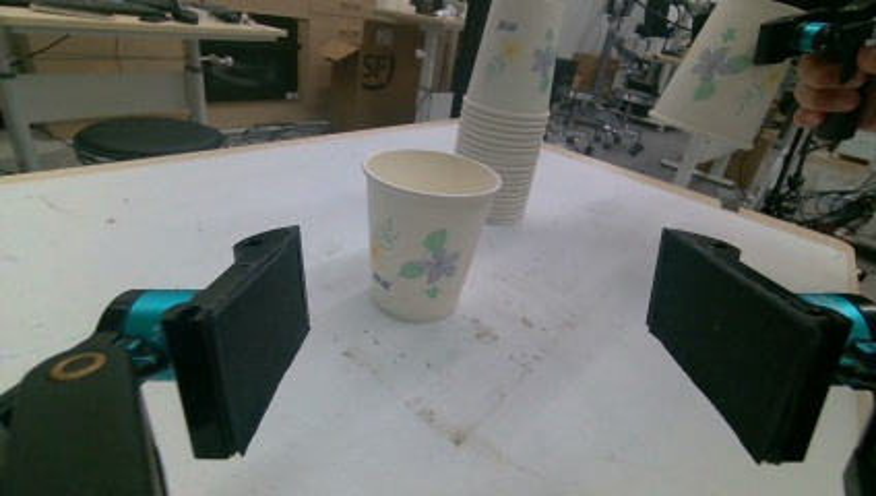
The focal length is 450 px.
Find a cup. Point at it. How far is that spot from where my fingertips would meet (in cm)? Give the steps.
Where the fingertips would meet: at (476, 277), depth ≈ 11.4 cm
Cup: at (426, 246), depth ≈ 22.5 cm
Ahead = object depth - fingertip depth = 22.5 - 11.4 = 11.1 cm
Right of the fingertips ≈ -1.5 cm
Down from the fingertips ≈ -0.8 cm
Straight-line distance = √(ahead² + right² + down²) = √(11.1² + (-1.5)² + (-0.8)²) = 11.2 cm
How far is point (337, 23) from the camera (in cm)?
272.2
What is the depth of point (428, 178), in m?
0.270
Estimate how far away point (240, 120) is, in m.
2.539
